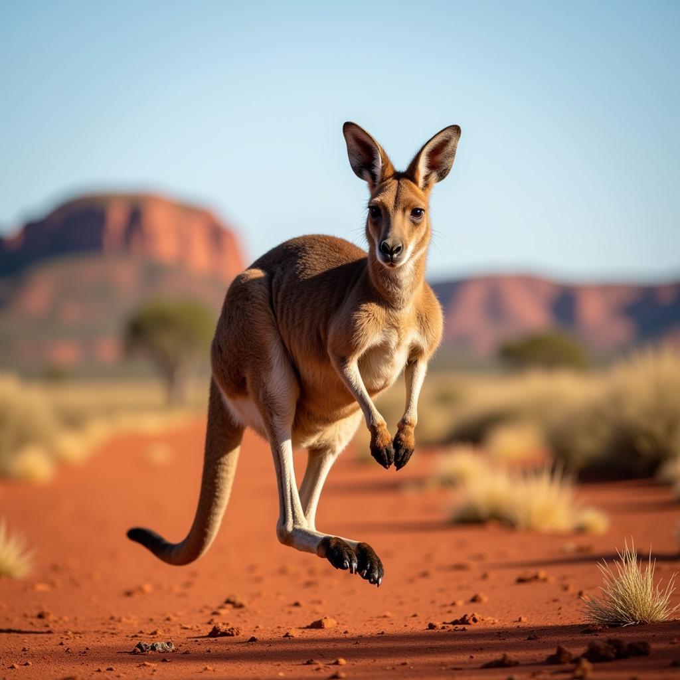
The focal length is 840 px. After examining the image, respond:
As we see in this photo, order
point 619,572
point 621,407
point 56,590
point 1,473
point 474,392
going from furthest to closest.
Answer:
point 474,392, point 1,473, point 621,407, point 56,590, point 619,572

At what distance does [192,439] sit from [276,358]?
1061 inches

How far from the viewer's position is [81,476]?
20406mm

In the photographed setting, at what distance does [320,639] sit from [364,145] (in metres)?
3.12

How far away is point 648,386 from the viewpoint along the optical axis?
15.8 m

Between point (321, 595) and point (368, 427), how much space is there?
3.29 meters

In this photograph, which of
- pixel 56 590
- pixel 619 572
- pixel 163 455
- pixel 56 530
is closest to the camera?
pixel 619 572

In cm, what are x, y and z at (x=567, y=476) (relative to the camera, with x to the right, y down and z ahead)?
(434, 260, 1612)

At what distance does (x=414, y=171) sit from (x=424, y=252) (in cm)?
53

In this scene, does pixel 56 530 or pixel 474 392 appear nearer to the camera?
pixel 56 530

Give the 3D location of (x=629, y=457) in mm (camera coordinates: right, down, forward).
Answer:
(5289, 2144, 15453)

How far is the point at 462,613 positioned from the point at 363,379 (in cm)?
219

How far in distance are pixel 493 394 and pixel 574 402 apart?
711 cm

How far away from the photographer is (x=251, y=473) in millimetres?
21516

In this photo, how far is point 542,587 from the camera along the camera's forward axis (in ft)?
23.3

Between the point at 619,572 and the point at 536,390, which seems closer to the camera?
the point at 619,572

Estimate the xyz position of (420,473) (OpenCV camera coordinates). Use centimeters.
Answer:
(180, 298, 1881)

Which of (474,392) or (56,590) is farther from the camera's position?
(474,392)

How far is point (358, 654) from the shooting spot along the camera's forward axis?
4684mm

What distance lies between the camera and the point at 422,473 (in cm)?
1891

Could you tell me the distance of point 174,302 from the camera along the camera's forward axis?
6300 centimetres

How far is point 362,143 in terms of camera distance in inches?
210

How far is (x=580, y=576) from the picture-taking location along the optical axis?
24.5ft
